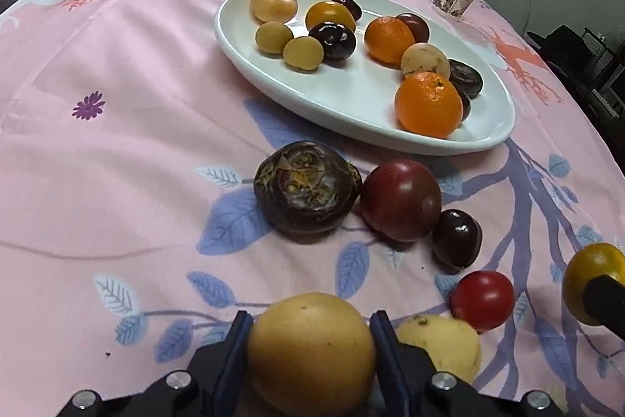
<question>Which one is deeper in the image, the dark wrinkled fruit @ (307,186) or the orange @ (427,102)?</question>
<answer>orange</answer>
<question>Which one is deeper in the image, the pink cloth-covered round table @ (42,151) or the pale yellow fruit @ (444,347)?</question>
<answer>pink cloth-covered round table</answer>
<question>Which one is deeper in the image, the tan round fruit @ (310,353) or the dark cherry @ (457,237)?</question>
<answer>dark cherry</answer>
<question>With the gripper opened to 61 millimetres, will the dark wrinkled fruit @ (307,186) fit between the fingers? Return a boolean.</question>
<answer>true</answer>
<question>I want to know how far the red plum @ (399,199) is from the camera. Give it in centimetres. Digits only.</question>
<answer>13.9</answer>
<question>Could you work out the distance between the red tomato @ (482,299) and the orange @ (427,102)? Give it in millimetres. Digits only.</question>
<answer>120</answer>
